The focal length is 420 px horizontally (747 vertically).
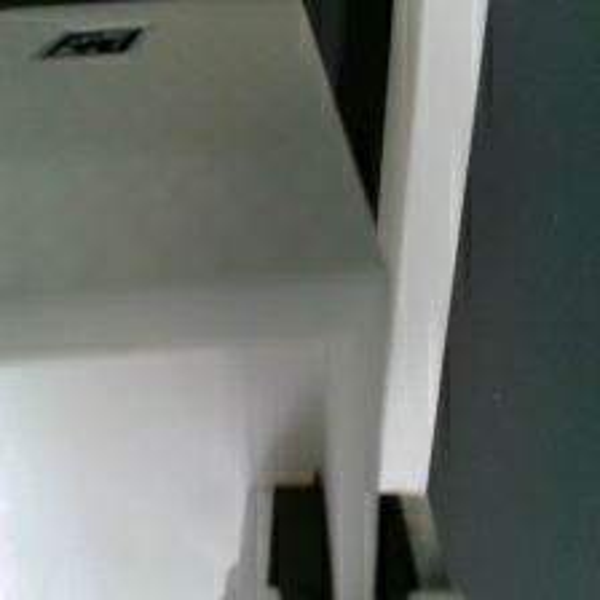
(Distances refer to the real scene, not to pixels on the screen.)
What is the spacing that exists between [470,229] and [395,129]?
0.051m

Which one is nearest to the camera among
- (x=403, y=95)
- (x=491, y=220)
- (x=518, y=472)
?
(x=403, y=95)

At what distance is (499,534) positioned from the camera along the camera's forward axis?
239 millimetres

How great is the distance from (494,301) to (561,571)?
0.408ft

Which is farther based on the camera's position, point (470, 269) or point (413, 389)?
point (470, 269)

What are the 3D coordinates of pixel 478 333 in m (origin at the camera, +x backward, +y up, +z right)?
(-0.201, -0.010, 0.082)

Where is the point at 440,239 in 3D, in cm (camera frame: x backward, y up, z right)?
(-15.4, 1.1, 5.0)

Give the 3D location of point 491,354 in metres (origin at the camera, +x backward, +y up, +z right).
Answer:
(-0.205, -0.016, 0.091)

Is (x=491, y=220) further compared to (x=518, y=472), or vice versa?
(x=518, y=472)

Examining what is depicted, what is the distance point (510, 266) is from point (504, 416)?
4.9 cm

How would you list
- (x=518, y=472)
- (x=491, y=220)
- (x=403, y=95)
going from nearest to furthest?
(x=403, y=95)
(x=491, y=220)
(x=518, y=472)

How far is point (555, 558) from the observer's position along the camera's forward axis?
249 mm

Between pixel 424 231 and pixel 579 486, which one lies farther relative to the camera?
pixel 579 486

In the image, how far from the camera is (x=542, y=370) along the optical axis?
212mm

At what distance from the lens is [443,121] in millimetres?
143

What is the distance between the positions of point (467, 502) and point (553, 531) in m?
0.057

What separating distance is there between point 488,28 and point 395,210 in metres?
0.055

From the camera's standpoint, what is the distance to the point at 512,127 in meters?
0.175

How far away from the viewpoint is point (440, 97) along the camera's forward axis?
0.462 ft

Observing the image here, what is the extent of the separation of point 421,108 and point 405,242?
1.07 inches

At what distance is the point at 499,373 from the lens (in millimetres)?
209

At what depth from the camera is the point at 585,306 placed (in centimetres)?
20.4

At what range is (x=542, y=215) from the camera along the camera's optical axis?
0.188 m
